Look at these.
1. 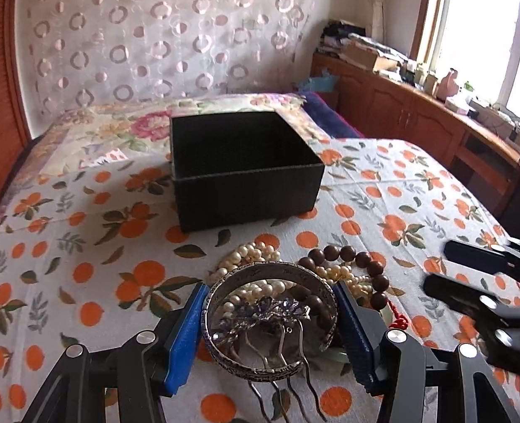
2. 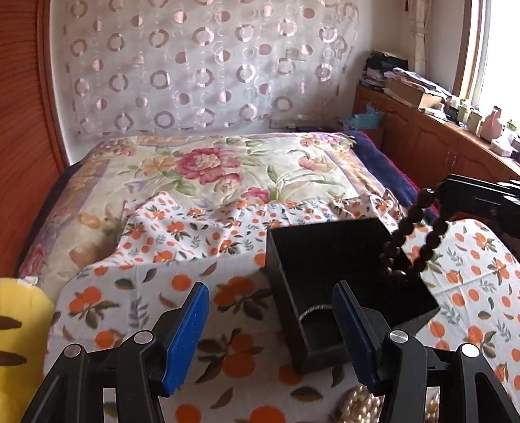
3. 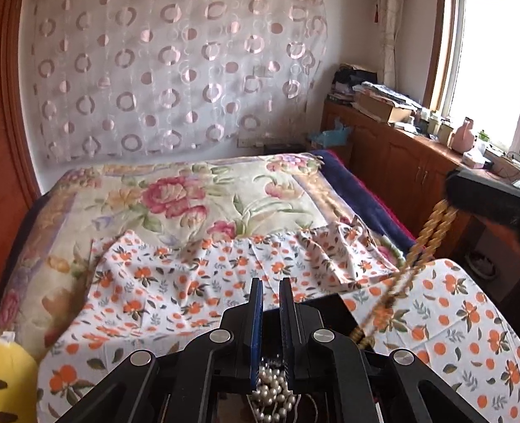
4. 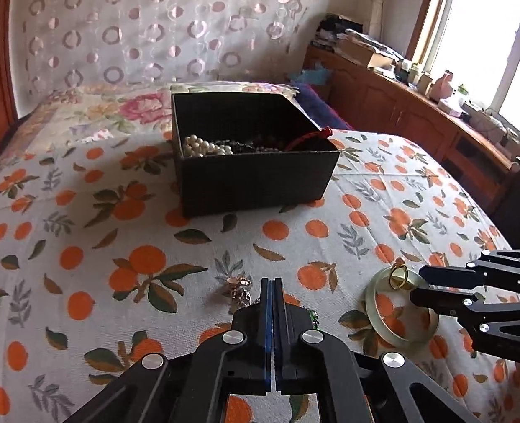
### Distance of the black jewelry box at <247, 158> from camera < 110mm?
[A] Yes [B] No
B

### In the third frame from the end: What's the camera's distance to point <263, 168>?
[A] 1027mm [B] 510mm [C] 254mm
A

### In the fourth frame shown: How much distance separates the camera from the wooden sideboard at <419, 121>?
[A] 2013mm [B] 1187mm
B

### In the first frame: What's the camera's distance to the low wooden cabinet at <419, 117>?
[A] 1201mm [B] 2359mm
A

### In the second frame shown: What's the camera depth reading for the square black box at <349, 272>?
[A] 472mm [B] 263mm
B

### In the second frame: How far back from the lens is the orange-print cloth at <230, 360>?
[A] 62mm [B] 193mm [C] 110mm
B

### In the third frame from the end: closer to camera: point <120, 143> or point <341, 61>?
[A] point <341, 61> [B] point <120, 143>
B

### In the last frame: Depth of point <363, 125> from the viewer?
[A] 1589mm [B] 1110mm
A

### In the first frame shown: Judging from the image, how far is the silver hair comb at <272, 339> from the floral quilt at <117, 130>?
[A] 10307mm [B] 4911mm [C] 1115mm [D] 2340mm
C

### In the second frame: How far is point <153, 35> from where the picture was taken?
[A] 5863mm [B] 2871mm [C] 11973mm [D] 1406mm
D

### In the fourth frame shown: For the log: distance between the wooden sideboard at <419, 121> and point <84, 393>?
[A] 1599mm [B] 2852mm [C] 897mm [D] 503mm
A

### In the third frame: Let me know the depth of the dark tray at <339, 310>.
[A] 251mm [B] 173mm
A

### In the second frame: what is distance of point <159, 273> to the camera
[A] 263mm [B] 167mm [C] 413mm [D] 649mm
A

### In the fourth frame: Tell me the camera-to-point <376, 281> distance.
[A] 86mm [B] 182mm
B

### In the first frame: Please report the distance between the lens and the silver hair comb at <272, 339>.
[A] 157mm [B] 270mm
A

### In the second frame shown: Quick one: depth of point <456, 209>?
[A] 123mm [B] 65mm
A

